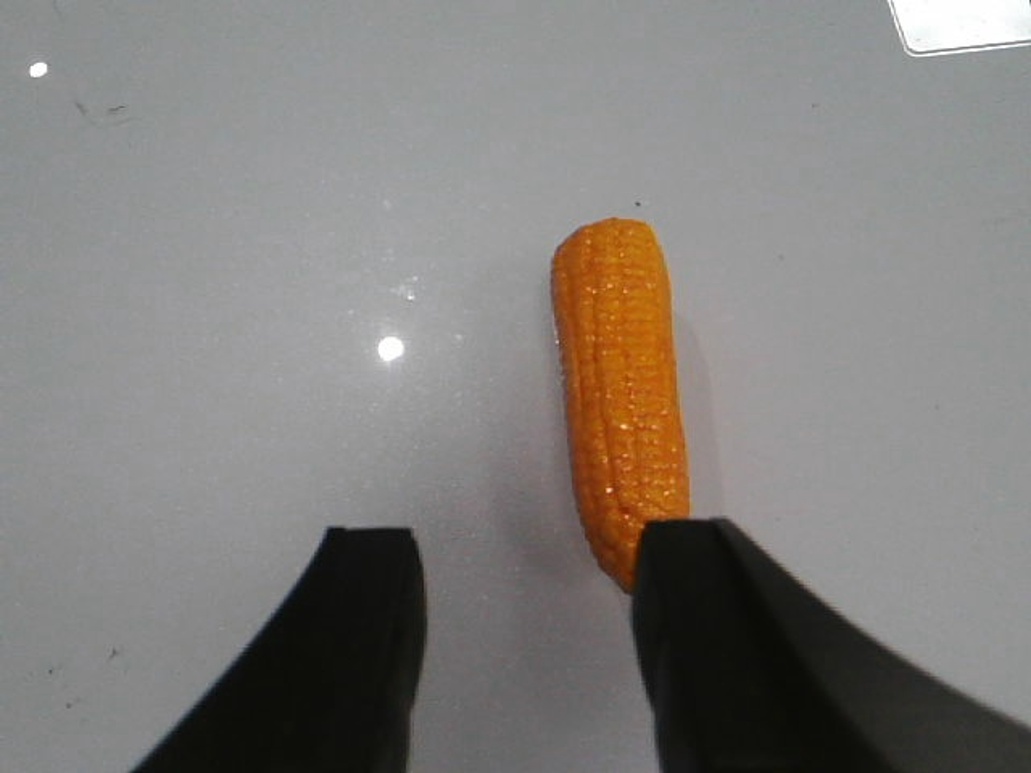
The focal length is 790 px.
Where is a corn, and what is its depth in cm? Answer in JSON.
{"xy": [609, 281], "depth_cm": 27.9}
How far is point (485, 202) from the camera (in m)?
0.359
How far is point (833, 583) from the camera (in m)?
0.264
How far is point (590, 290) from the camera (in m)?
0.280
